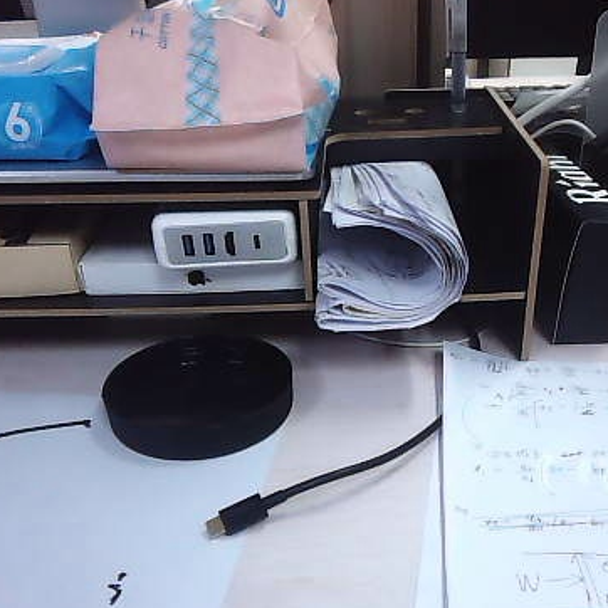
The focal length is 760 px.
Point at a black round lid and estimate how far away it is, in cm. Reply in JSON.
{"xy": [195, 395], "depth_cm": 40.5}
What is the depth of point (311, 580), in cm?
30.9
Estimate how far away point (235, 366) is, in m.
0.426
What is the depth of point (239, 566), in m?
0.316
